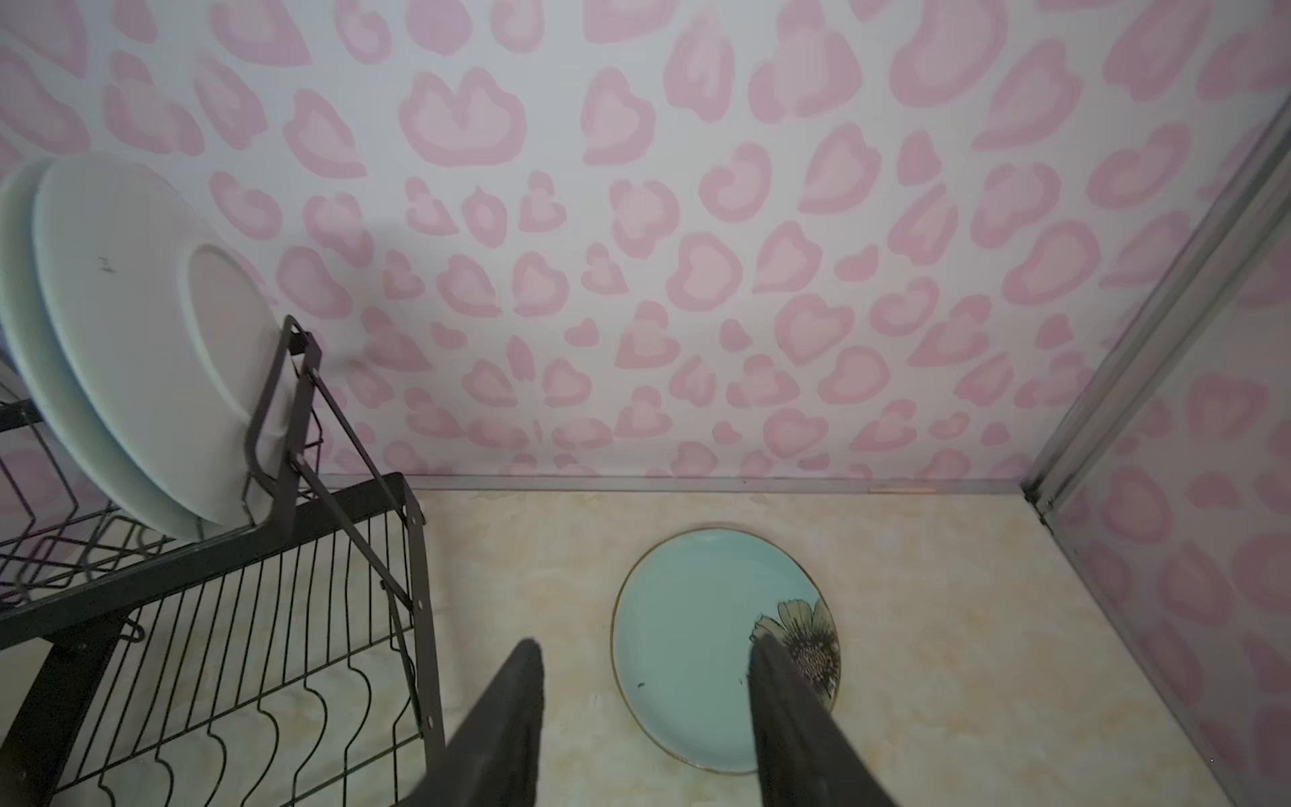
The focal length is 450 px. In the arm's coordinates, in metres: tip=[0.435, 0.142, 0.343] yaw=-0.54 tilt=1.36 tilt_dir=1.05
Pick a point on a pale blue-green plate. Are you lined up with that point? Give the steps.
Pale blue-green plate: pixel (715, 578)
Spot straight below the gripper: below the image
Error right in the image: about 0.050 m
Error up in the image: about 0.213 m
Image right, in the arm's axes = (cos(yaw), sin(yaw)) = (cos(-0.54), sin(-0.54)) = (0.858, -0.514)
Image up, in the arm's axes = (-sin(yaw), cos(yaw)) = (0.514, 0.858)
Move = error right * image right + error up * image up = 0.050 * (0.858, -0.514) + 0.213 * (0.514, 0.858) = (0.152, 0.157) m
Target = tip + move = (0.435, 0.142) + (0.152, 0.157) = (0.587, 0.299) m
Length of the move = sqrt(0.152^2 + 0.157^2) = 0.219 m
Lined up (within 0.02 m)? 0.219 >= 0.02, so no
